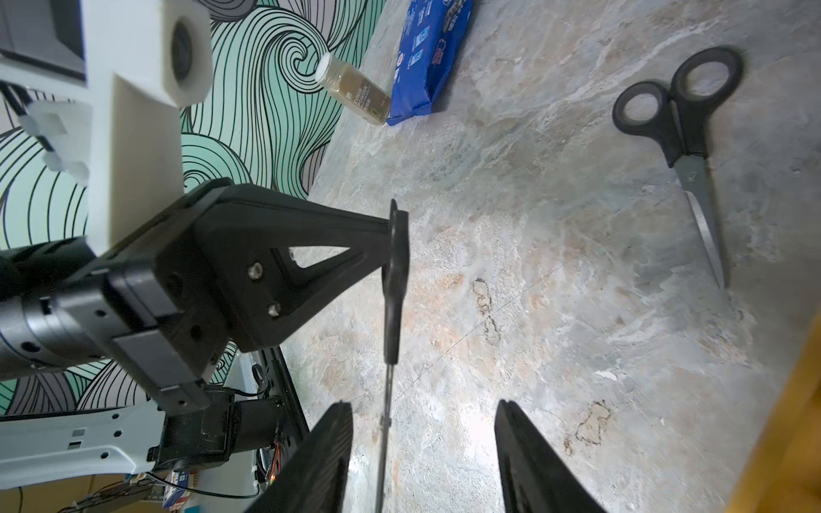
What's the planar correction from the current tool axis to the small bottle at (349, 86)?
To center the small bottle at (349, 86) on the tool axis, the gripper moves 9.7 centimeters to the left and 10.2 centimeters up.
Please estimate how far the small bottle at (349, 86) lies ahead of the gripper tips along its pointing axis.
Still 38.2 centimeters.
